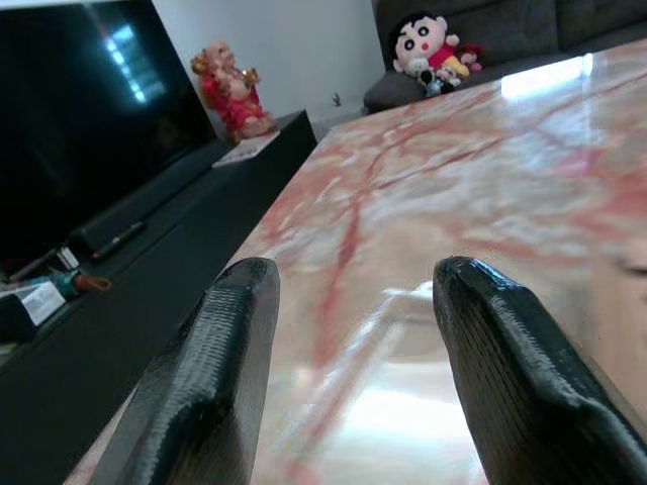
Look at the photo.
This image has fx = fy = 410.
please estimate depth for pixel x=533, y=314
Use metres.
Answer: 0.067 m
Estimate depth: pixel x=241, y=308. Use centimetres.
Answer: 6.9 cm
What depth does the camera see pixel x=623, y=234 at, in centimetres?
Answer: 28.4 cm
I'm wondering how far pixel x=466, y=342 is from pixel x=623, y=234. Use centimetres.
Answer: 27.2 cm
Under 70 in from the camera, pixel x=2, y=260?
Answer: yes
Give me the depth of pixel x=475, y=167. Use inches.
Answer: 18.1 in
